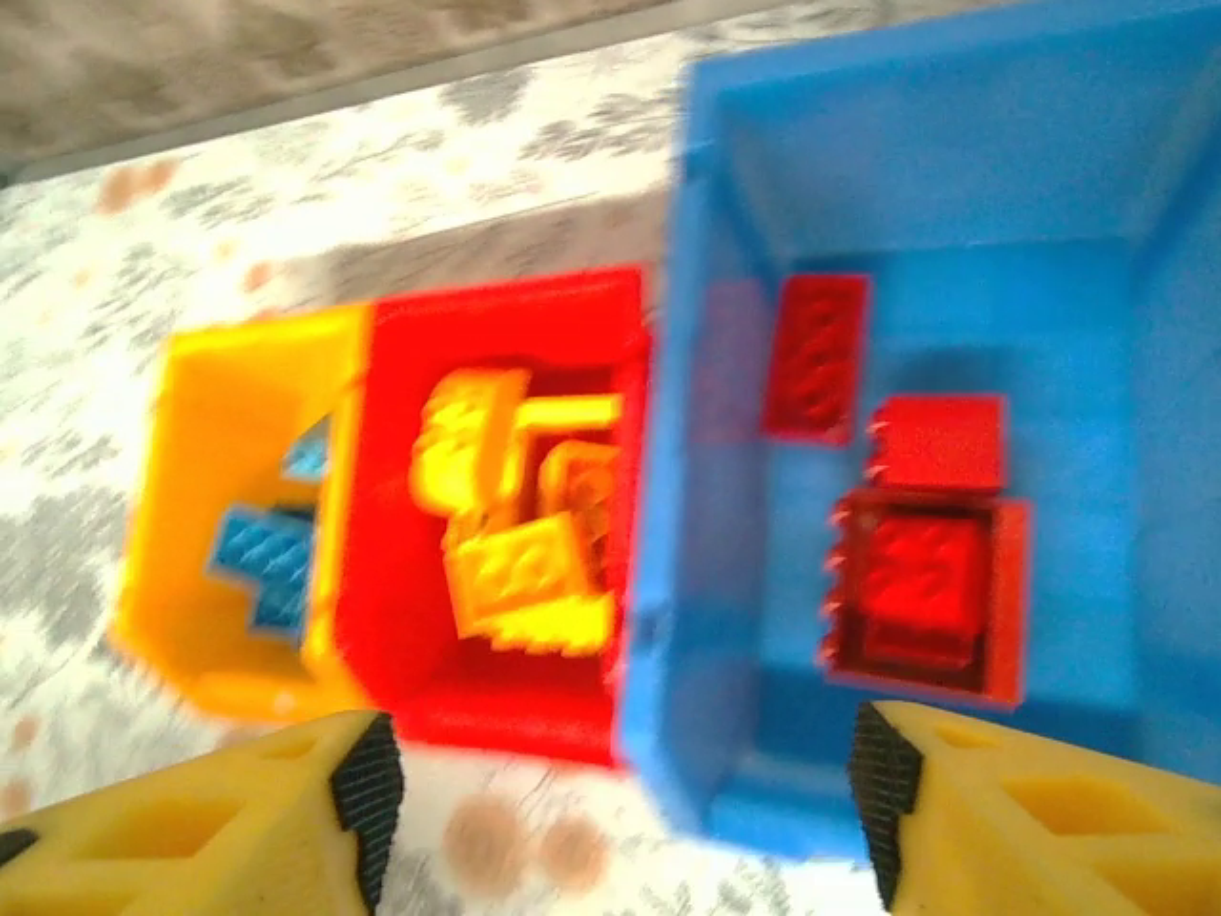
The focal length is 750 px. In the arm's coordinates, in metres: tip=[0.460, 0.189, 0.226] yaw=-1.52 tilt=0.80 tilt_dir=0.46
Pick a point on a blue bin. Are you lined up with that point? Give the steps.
Blue bin: pixel (1069, 172)
Going straight down, the gripper lands at: (833, 692)
Offset right in the image ≈ 0.097 m
Offset up in the image ≈ 0.162 m
Image right, in the arm's axes = (cos(yaw), sin(yaw)) = (cos(-1.52), sin(-1.52)) = (0.051, -0.999)
Image up, in the arm's axes = (-sin(yaw), cos(yaw)) = (0.999, 0.051)
Move = offset right × image right + offset up × image up = 0.097 × (0.051, -0.999) + 0.162 × (0.999, 0.051) = (0.167, -0.089) m
New position = tip + move = (0.460, 0.189) + (0.167, -0.089) = (0.627, 0.100) m
Distance to move = √(0.167² + (-0.089)²) = 0.189 m
Lined up (within 0.02 m)? 0.189 ≥ 0.02, so no
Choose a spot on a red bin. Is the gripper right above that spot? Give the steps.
Red bin: pixel (392, 554)
Going straight down, the gripper lands at: (833, 692)
Offset right in the image ≈ -0.158 m
Offset up in the image ≈ 0.056 m
Image right, in the arm's axes = (cos(yaw), sin(yaw)) = (cos(-1.52), sin(-1.52)) = (0.051, -0.999)
Image up, in the arm's axes = (-sin(yaw), cos(yaw)) = (0.999, 0.051)
Move = offset right × image right + offset up × image up = -0.158 × (0.051, -0.999) + 0.056 × (0.999, 0.051) = (0.048, 0.161) m
New position = tip + move = (0.460, 0.189) + (0.048, 0.161) = (0.508, 0.350) m
Distance to move = √(0.048² + 0.161²) = 0.168 m
Lined up (within 0.02 m)? 0.168 ≥ 0.02, so no
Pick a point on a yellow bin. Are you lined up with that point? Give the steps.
Yellow bin: pixel (201, 460)
Going straight down, the gripper lands at: (833, 692)
Offset right in the image ≈ -0.274 m
Offset up in the image ≈ 0.109 m
Image right, in the arm's axes = (cos(yaw), sin(yaw)) = (cos(-1.52), sin(-1.52)) = (0.051, -0.999)
Image up, in the arm's axes = (-sin(yaw), cos(yaw)) = (0.999, 0.051)
Move = offset right × image right + offset up × image up = -0.274 × (0.051, -0.999) + 0.109 × (0.999, 0.051) = (0.095, 0.279) m
New position = tip + move = (0.460, 0.189) + (0.095, 0.279) = (0.555, 0.468) m
Distance to move = √(0.095² + 0.279²) = 0.295 m
Lined up (within 0.02 m)? 0.295 ≥ 0.02, so no
